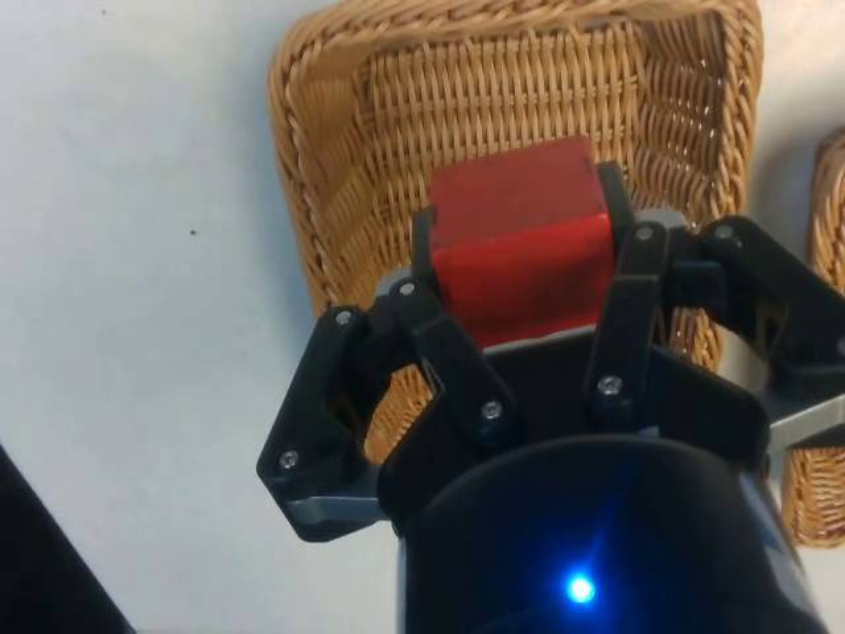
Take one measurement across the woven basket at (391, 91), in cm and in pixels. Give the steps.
Physical span ≈ 19.6 cm
Edge pixels: (281, 171), (760, 54)
Span in pixels = √((760 - 281)² + (171 - 54)²) = 493 px
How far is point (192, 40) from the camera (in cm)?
35.9
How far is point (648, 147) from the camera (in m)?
0.390
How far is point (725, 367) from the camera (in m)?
0.506
